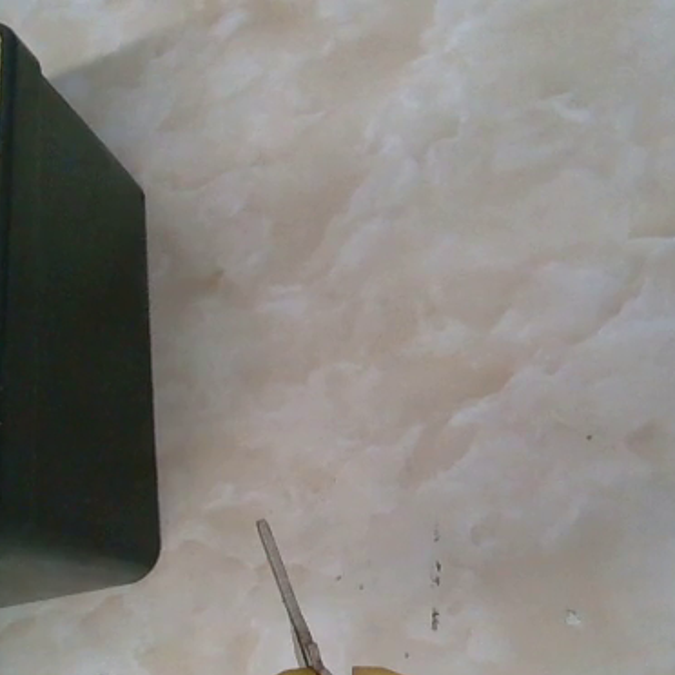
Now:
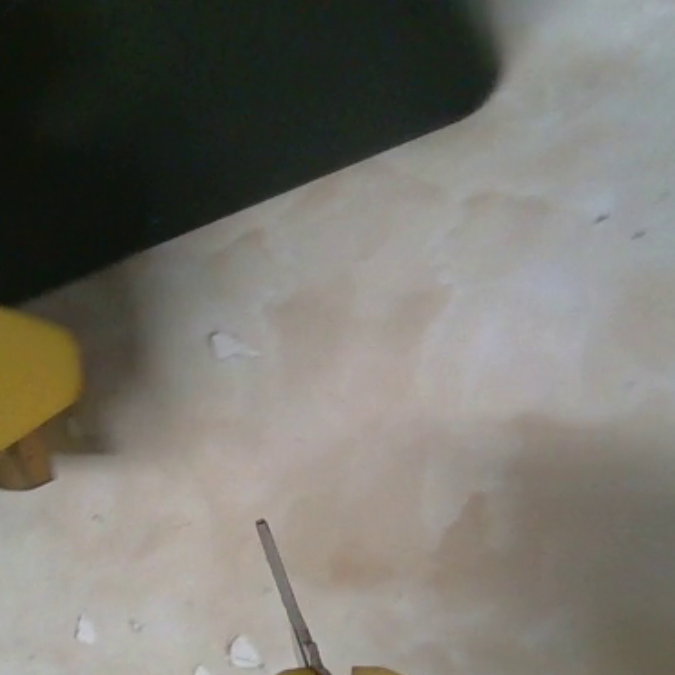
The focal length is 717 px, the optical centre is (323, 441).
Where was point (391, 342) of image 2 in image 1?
[228, 670]
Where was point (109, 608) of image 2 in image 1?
out of view
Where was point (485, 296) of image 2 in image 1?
[281, 634]
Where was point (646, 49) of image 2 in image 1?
[342, 468]
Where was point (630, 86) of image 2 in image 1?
[338, 491]
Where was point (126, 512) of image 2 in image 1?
out of view
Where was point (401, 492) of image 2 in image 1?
out of view
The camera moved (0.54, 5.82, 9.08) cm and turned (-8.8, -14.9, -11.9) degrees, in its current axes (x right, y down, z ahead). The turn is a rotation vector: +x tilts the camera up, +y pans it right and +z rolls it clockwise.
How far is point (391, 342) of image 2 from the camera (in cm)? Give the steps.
Same point in image 1: (228, 670)
Lens distortion: small
With the camera's turn undone = (228, 670) rotated by (8.8, 14.9, 11.9) degrees = (382, 548)
Shift in y = 548 - 342 = 206 px
Pixels from centre = 548 - 441 = 107 px
Depth = (focal length * move down - pixels from centre * move ahead) / shift = (717 * 5.82 - 107 * 9.08) / 206 = (4172.94 - 971.56) / 206 = 3201.38 / 206 = 15.5 cm
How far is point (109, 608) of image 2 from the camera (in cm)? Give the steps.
Same point in image 1: out of view, so can't triangulate
Estimated depth ≈ 17.3 cm
